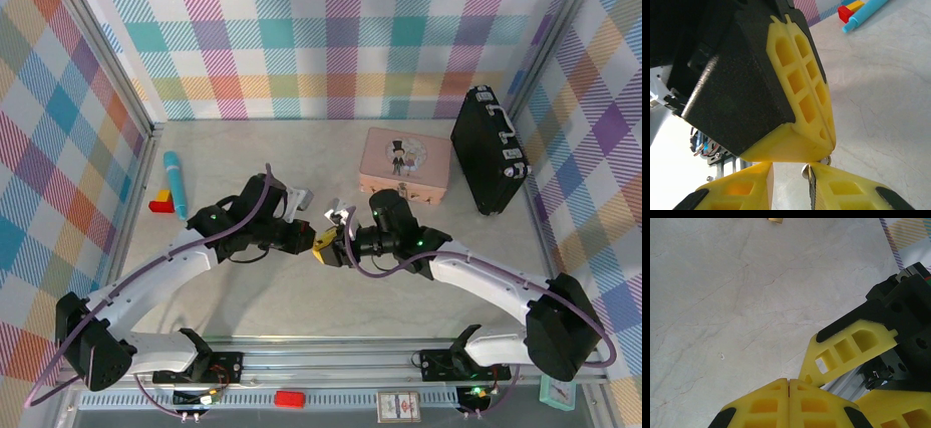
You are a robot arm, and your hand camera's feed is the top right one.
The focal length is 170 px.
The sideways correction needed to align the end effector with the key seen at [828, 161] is 2 cm to the right.
